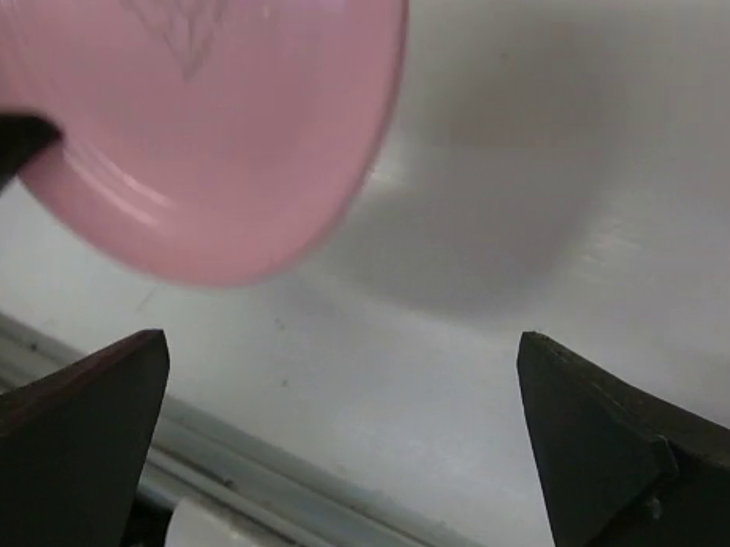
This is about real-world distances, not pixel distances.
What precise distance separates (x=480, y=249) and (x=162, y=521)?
0.315 meters

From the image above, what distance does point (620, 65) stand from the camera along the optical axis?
0.327 meters

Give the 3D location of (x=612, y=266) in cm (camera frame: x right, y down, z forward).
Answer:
(13.2, -0.4, 32.8)

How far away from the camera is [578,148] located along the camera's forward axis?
336 millimetres

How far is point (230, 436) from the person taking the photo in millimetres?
446

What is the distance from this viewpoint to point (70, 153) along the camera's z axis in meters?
0.248

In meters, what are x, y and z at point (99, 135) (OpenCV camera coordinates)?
(-0.105, -0.054, 0.242)

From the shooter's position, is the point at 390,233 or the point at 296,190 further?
the point at 390,233

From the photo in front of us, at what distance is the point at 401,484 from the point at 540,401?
271 mm

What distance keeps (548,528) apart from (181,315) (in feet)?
0.953

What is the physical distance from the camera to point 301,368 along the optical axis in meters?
0.415

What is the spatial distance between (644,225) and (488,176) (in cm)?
8.9

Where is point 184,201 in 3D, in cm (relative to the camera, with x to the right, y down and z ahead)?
(-6.6, -2.6, 22.7)

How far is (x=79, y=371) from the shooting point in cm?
11.2

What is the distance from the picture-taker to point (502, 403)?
1.162 feet

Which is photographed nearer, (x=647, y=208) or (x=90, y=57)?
(x=90, y=57)

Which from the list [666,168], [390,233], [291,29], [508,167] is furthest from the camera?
[390,233]

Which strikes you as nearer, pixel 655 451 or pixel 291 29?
pixel 655 451

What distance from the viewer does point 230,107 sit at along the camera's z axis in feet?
0.679

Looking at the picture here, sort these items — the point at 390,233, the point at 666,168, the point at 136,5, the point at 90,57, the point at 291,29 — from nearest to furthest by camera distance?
the point at 291,29 < the point at 136,5 < the point at 90,57 < the point at 666,168 < the point at 390,233

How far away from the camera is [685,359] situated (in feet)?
1.022

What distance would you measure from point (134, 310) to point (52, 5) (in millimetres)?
296

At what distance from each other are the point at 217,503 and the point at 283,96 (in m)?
0.356
